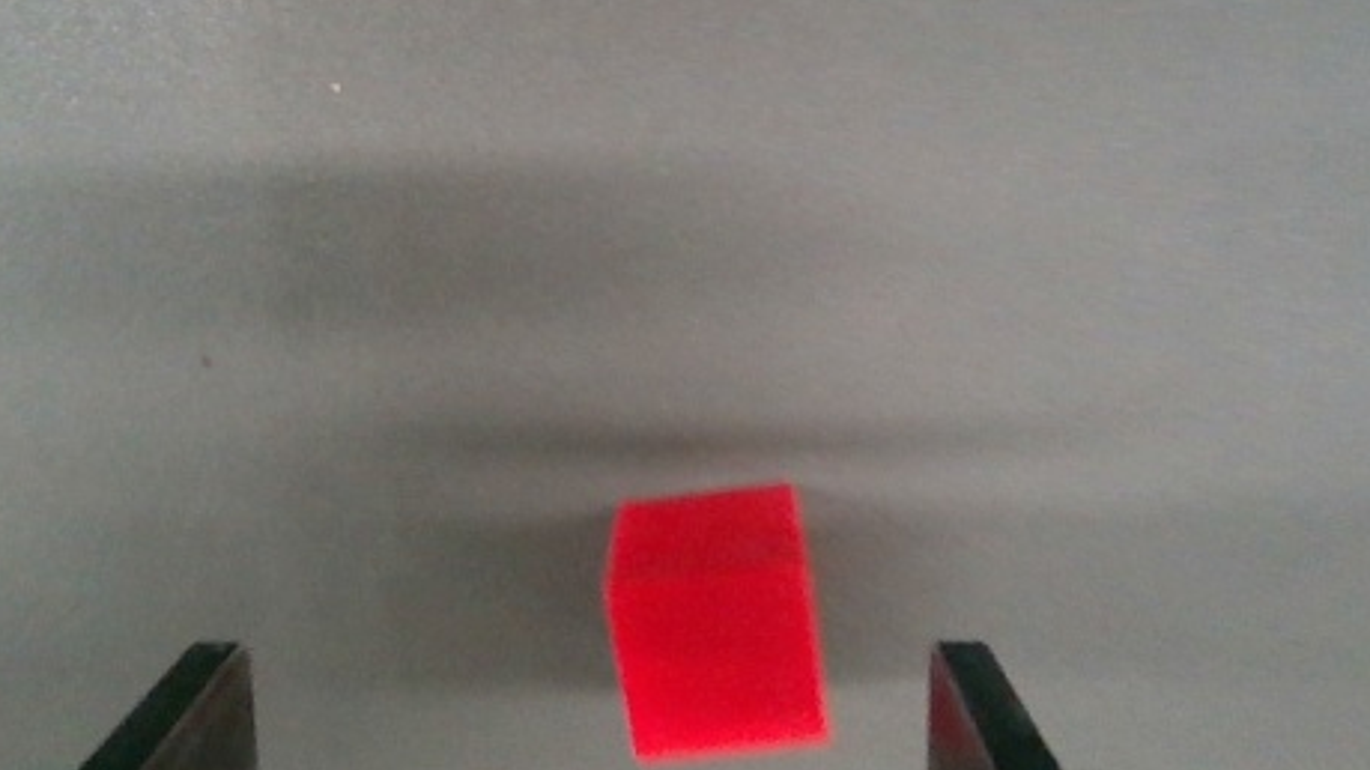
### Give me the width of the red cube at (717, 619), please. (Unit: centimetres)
I'd estimate 3.5 cm.

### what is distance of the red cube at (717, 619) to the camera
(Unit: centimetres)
That's 19.7 cm.

